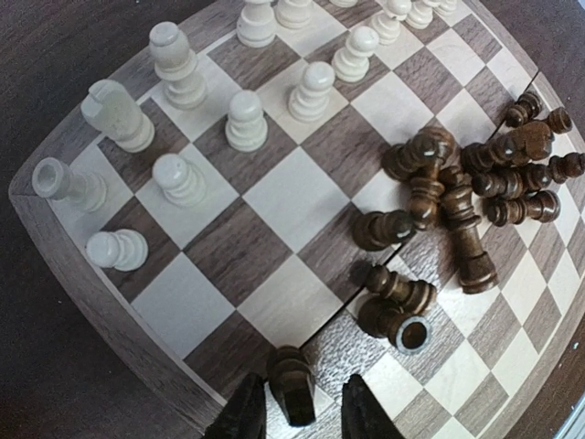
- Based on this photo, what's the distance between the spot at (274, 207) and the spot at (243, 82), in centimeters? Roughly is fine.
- 5 centimeters
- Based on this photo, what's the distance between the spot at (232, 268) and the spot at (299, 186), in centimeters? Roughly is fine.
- 4 centimeters
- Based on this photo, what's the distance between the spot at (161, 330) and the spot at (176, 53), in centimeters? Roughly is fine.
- 10 centimeters
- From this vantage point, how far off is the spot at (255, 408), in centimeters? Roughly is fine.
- 8 centimeters
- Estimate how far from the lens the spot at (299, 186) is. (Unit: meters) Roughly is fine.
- 0.12 meters
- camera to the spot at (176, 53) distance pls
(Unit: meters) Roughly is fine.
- 0.08 meters
